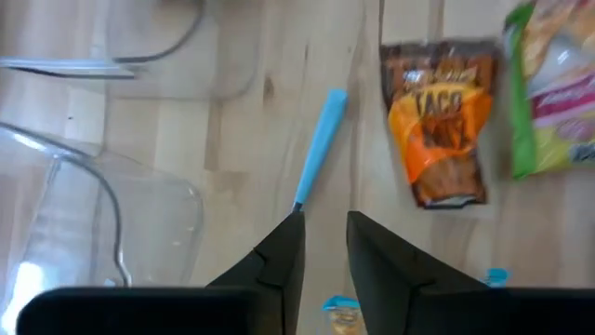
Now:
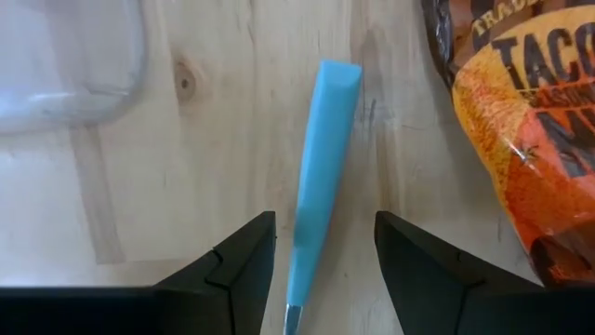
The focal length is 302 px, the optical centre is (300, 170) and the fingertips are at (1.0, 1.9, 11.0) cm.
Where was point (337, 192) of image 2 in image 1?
[327, 151]
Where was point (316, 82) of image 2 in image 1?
[326, 98]
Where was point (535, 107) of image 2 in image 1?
[422, 121]
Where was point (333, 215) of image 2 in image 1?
[325, 164]
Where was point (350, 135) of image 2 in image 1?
[339, 122]
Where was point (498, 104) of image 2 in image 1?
[407, 118]
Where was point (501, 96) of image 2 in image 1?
[410, 115]
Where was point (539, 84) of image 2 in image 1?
[429, 113]
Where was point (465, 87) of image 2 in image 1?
[395, 110]
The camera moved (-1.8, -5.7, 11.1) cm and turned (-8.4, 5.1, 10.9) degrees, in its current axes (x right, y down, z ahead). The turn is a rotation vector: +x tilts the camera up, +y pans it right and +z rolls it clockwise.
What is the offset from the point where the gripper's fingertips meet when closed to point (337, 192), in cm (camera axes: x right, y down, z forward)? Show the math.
In image 1: (327, 151)
Lens distortion: small
Without the rotation = (327, 151) rotated by (8.4, -5.1, -10.9) degrees = (292, 104)
Shift in y = 104 - 192 = -88 px
Pixels from centre = 104 - 170 = -66 px
Depth = (focal length · move down - pixels from centre · move ahead) / shift = (302 · (-5.7) - (-66) · 11.1) / (-88) = (-1721.4 - (-732.6)) / (-88) = -988.8 / (-88) = 11.2 cm
Right of the camera = (x - centre x) · depth / focal length = (337 - 300) · 11.2 / 302 = 1.4 cm
Down from the camera = (y - centre y) · depth / focal length = (192 - 170) · 11.2 / 302 = 0.8 cm
From the fingertips = (right, down, depth) - fingertips = (1.4, 0.8, 11.2) - (1.0, 1.9, 11.0) = (0.4, -1.1, 0.2) cm
If I closed now, would that point be between the fingertips? maybe
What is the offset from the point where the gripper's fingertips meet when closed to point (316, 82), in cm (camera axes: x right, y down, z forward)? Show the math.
In image 1: (326, 98)
Lens distortion: small
Without the rotation = (326, 98) rotated by (8.4, -5.1, -10.9) degrees = (281, 48)
Shift in x = 281 - 316 = -35 px
Pixels from centre = 281 - 300 = -19 px
Depth = (focal length · move right - pixels from centre · move ahead) / shift = (302 · (-1.8) - (-19) · 11.1) / (-35) = (-543.6 - (-210.9)) / (-35) = -332.7 / (-35) = 9.5 cm
Right of the camera = (x - centre x) · depth / focal length = (316 - 300) · 9.5 / 302 = 0.5 cm
Down from the camera = (y - centre y) · depth / focal length = (82 - 170) · 9.5 / 302 = -2.8 cm
From the fingertips = (right, down, depth) - fingertips = (0.5, -2.8, 9.5) - (1.0, 1.9, 11.0) = (-0.5, -4.7, -1.5) cm
If I closed now, would that point be between the fingertips? no
